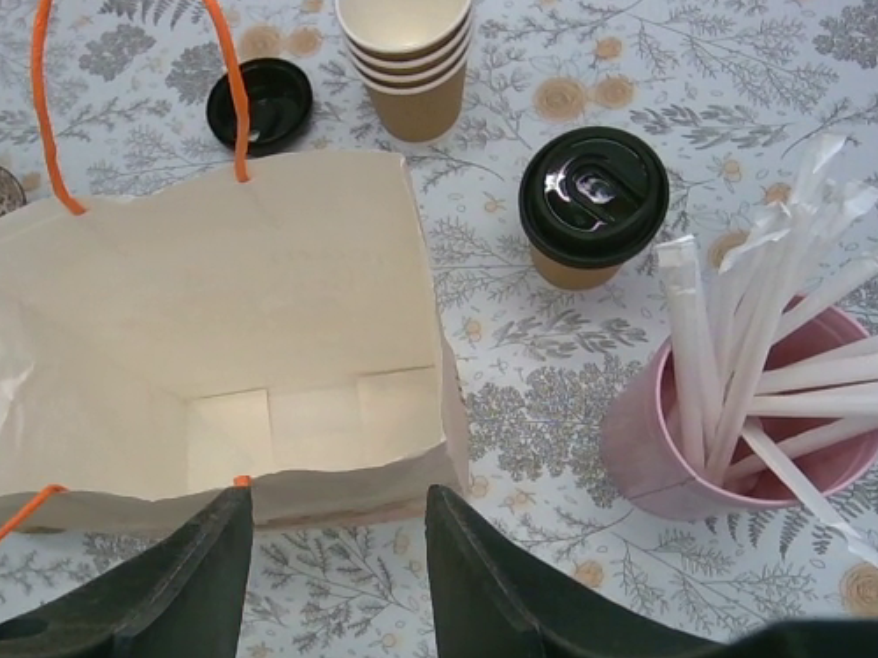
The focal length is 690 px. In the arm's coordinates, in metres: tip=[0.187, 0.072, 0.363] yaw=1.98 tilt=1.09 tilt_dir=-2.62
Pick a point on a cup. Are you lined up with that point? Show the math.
Cup: pixel (645, 462)
Where the gripper would land if lowered vertically: (443, 540)
Error right in the image ~ 0.119 m
Error up in the image ~ 0.040 m
Image right, in the arm's axes = (cos(yaw), sin(yaw)) = (cos(1.98), sin(1.98)) = (-0.398, 0.917)
Image up, in the arm's axes = (-sin(yaw), cos(yaw)) = (-0.917, -0.398)
Move = error right * image right + error up * image up = 0.119 * (-0.398, 0.917) + 0.040 * (-0.917, -0.398) = (-0.084, 0.093) m
New position = tip + move = (0.187, 0.072) + (-0.084, 0.093) = (0.103, 0.165) m
Length of the move = sqrt((-0.084)**2 + 0.093**2) = 0.125 m
Lined up (within 0.02 m)? 0.125 >= 0.02, so no
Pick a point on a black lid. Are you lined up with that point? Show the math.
Black lid: pixel (594, 195)
Where the gripper would land if lowered vertically: (443, 540)
Error right in the image ~ 0.102 m
Error up in the image ~ 0.200 m
Image right, in the arm's axes = (cos(yaw), sin(yaw)) = (cos(1.98), sin(1.98)) = (-0.398, 0.917)
Image up, in the arm's axes = (-sin(yaw), cos(yaw)) = (-0.917, -0.398)
Move = error right * image right + error up * image up = 0.102 * (-0.398, 0.917) + 0.200 * (-0.917, -0.398) = (-0.224, 0.014) m
New position = tip + move = (0.187, 0.072) + (-0.224, 0.014) = (-0.037, 0.086) m
Length of the move = sqrt((-0.224)**2 + 0.014**2) = 0.224 m
Lined up (within 0.02 m)? 0.224 >= 0.02, so no
